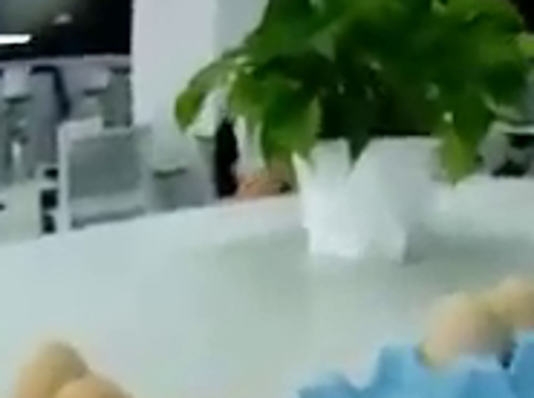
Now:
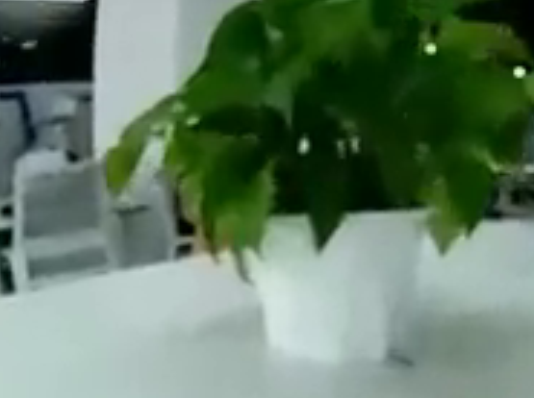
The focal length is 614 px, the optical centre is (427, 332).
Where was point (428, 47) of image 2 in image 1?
[439, 11]
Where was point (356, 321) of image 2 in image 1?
[378, 225]
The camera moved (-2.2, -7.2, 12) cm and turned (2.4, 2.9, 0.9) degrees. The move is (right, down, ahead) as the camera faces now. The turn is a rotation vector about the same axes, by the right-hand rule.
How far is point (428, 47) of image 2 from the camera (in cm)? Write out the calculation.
Match in image 1: (439, 11)
Lens distortion: too large to triangulate
Estimated depth ≈ 41.4 cm
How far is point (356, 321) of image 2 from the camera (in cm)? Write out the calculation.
Match in image 1: (378, 225)
Lens distortion: small
Corrected for the turn = (378, 225) rotated by (-2.4, -2.9, -0.9) degrees = (346, 252)
Shift in y = 252 - 321 = -69 px
Pixels from centre = 252 - 332 = -80 px
Depth = (focal length × move down - pixels from centre × move ahead) / shift = (614 × (-7.2) - (-80) × 12) / (-69) = (-4420.8 - (-960)) / (-69) = -3460.8 / (-69) = 50.2 cm
